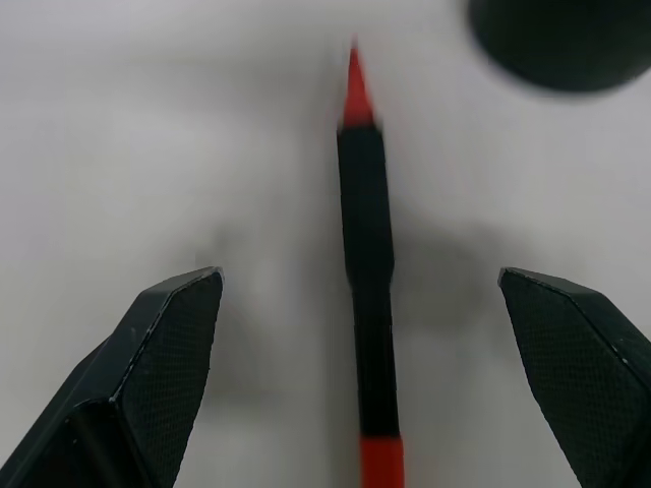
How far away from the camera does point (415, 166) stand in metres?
0.113

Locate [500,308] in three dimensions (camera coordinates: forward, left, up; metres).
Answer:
(0.104, -0.045, -0.016)

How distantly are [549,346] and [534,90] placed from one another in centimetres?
8.1

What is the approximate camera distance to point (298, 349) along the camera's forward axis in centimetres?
10.5

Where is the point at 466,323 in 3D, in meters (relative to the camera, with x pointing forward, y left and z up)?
(0.104, -0.036, -0.020)

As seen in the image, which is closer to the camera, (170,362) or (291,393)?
(170,362)

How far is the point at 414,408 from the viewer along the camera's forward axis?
10.0 cm

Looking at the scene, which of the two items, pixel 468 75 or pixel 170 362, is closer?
pixel 170 362

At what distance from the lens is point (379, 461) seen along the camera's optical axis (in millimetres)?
94

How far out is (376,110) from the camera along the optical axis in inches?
4.56

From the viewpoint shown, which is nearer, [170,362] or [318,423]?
[170,362]

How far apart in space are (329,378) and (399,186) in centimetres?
5.5

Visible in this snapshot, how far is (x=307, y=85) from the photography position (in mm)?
118

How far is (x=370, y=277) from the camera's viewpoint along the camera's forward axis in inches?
4.07

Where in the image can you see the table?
[153,153]

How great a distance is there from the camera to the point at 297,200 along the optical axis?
0.112m

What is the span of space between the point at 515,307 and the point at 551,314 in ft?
0.044

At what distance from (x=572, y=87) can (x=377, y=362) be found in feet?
0.327
